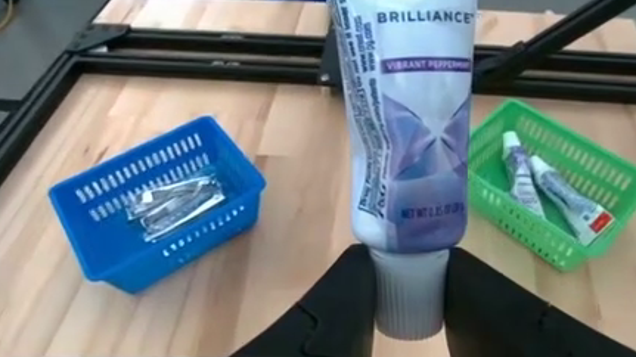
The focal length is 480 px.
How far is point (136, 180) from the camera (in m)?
0.44
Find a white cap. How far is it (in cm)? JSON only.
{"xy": [409, 273], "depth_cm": 9.5}
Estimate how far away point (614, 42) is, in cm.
63.0
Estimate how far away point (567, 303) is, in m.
0.40
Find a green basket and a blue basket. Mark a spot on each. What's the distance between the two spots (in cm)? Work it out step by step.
Green basket: at (602, 176), depth ≈ 44.2 cm
Blue basket: at (130, 263), depth ≈ 35.9 cm
Offset across the image ≈ 40.3 cm
Depth offset = 44.2 - 35.9 = 8.3 cm
Straight-line distance = sqrt(offset across the image^2 + depth offset^2) = sqrt(40.3^2 + 8.3^2) = 41.1 cm
